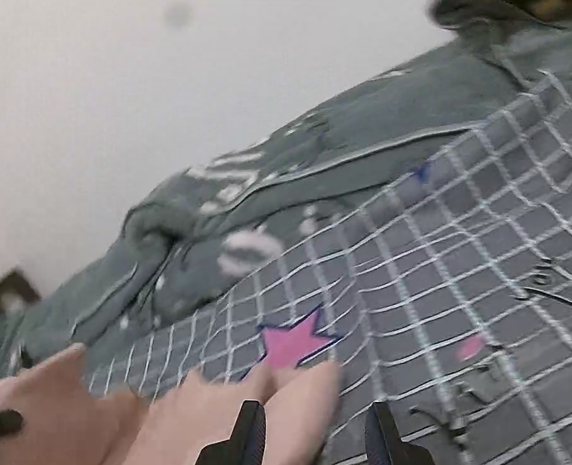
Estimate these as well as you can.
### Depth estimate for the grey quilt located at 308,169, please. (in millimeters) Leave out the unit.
536

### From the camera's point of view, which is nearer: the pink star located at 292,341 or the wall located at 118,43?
pink star

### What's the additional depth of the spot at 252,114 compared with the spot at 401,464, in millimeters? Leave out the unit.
819

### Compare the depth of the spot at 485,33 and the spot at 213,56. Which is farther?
spot at 213,56

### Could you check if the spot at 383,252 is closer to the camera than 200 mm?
Nope

